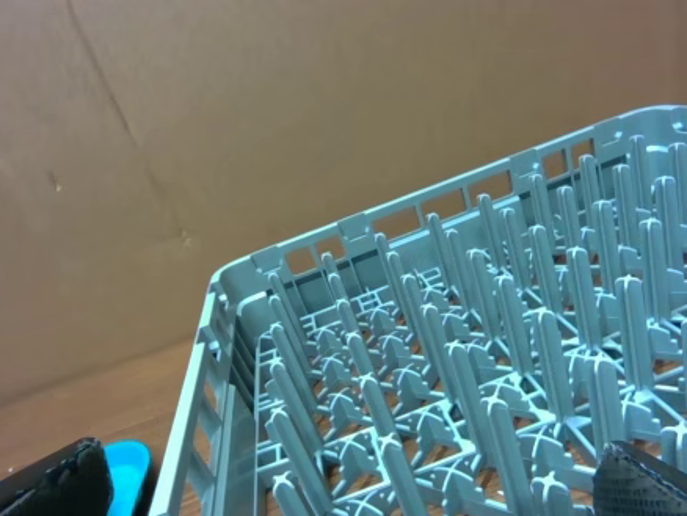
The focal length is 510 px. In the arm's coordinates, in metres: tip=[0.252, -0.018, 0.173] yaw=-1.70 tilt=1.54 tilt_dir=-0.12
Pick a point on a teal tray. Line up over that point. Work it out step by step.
Teal tray: at (129, 461)
Going straight down, the gripper lands: below the image
Gap right in the image ≈ -0.263 m
Gap up in the image ≈ 0.247 m
Image right, in the arm's axes = (cos(yaw), sin(yaw)) = (cos(-1.70), sin(-1.70)) = (-0.129, -0.992)
Image up, in the arm's axes = (-sin(yaw), cos(yaw)) = (0.992, -0.129)
Move = gap right × image right + gap up × image up = -0.263 × (-0.129, -0.992) + 0.247 × (0.992, -0.129) = (0.279, 0.229) m
New position = tip + move = (0.252, -0.018) + (0.279, 0.229) = (0.531, 0.211) m
Length of the move = √(0.279² + 0.229²) = 0.361 m
Lined up before moving (within 0.02 m)? 0.361 ≥ 0.02, so no
